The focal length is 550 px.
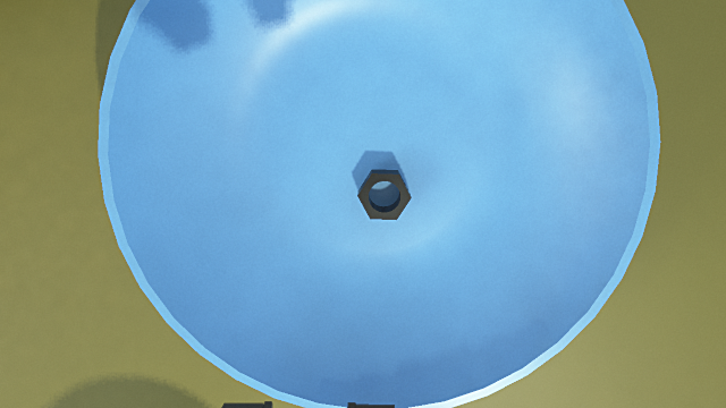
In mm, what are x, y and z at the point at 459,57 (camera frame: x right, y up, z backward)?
(33, 49, -186)

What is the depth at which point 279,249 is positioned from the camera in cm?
20.1

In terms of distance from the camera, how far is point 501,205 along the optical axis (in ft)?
0.64

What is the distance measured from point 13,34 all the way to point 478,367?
195 mm

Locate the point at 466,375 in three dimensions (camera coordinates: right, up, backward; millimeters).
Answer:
(35, -58, -186)

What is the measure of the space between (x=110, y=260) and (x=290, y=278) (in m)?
0.07

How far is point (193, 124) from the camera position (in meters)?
0.18

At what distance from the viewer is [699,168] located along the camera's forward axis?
0.648 feet

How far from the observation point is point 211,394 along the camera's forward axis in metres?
0.22

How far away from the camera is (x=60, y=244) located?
0.21 metres

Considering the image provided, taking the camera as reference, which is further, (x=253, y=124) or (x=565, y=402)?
(x=565, y=402)

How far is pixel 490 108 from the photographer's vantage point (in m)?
0.19

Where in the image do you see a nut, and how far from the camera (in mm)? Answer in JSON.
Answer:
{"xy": [391, 209], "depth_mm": 192}

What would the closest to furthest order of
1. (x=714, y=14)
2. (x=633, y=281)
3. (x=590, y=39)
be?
(x=590, y=39) < (x=714, y=14) < (x=633, y=281)

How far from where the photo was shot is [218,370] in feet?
0.72

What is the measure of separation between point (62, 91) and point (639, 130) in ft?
0.62

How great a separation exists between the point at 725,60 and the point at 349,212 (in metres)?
0.14

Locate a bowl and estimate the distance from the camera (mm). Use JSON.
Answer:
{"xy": [292, 149], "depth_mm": 194}

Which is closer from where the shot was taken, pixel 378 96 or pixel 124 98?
pixel 124 98
